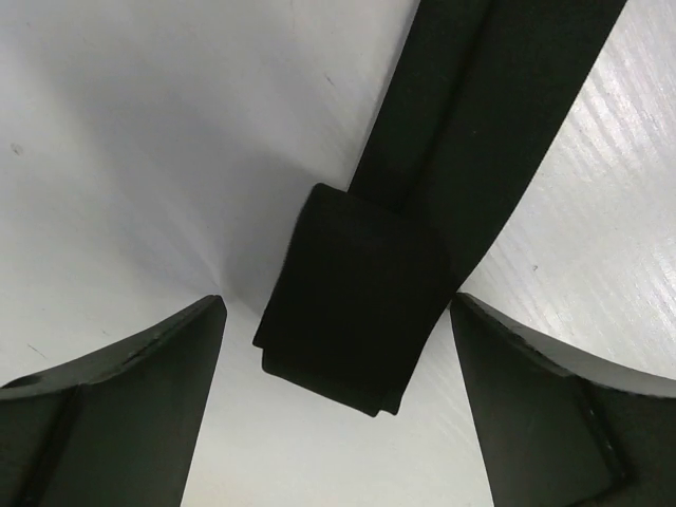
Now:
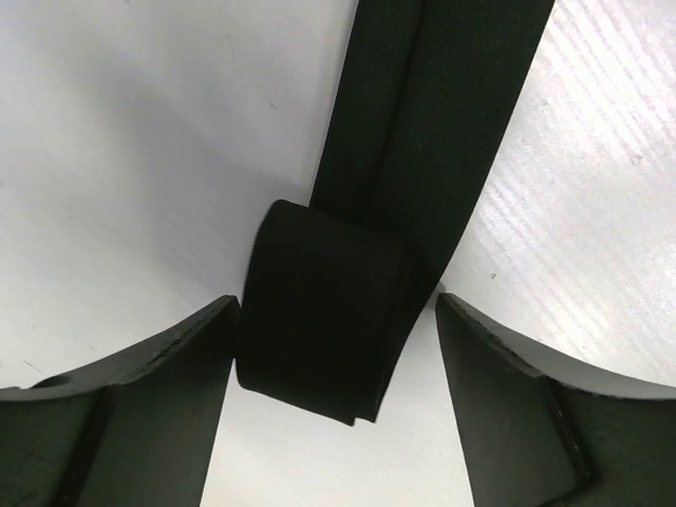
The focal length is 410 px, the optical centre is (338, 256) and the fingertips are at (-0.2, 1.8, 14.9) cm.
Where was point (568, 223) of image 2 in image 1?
[614, 216]
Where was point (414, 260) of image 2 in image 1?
[452, 252]
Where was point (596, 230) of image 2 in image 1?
[641, 224]
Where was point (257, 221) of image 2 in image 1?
[297, 204]
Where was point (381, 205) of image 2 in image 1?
[427, 194]
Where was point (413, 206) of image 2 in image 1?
[458, 196]
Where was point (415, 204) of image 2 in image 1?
[461, 194]
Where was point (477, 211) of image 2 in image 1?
[520, 205]
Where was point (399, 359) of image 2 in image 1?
[420, 356]
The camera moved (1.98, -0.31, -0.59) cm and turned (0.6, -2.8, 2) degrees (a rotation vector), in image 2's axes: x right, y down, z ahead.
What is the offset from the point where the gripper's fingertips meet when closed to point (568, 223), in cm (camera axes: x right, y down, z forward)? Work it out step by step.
Same point in image 1: (614, 216)
Lens distortion: small
Without the rotation = (614, 216) rotated by (-0.6, 2.8, -2) degrees = (642, 209)
Shift in x = 642 - 568 = 74 px
Pixels from centre = 642 - 338 = 304 px
Depth = (focal length * move right - pixels from centre * move ahead) / shift = (410 * 1.98 - 304 * (-0.59)) / 74 = (811.8 - (-179.36)) / 74 = 991.16 / 74 = 13.4 cm
Right of the camera = (x - centre x) * depth / focal length = (568 - 338) * 13.4 / 410 = 7.5 cm
Down from the camera = (y - centre y) * depth / focal length = (223 - 256) * 13.4 / 410 = -1.1 cm
Offset = (right, down, depth) - fingertips = (7.5, -1.1, 13.4) - (-0.2, 1.8, 14.9) = (7.7, -2.9, -1.5) cm
Between the fingers? no
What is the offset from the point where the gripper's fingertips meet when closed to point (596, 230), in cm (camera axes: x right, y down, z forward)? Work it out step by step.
Same point in image 1: (641, 224)
Lens distortion: small
Without the rotation = (641, 224) rotated by (-0.6, 2.8, -2) degrees = (672, 216)
Shift in x = 672 - 596 = 76 px
Pixels from centre = 672 - 338 = 334 px
Depth = (focal length * move right - pixels from centre * move ahead) / shift = (410 * 1.98 - 334 * (-0.59)) / 76 = (811.8 - (-197.06)) / 76 = 1008.86 / 76 = 13.3 cm
Right of the camera = (x - centre x) * depth / focal length = (596 - 338) * 13.3 / 410 = 8.4 cm
Down from the camera = (y - centre y) * depth / focal length = (230 - 256) * 13.3 / 410 = -0.8 cm
Offset = (right, down, depth) - fingertips = (8.4, -0.8, 13.3) - (-0.2, 1.8, 14.9) = (8.6, -2.6, -1.6) cm
Between the fingers? no
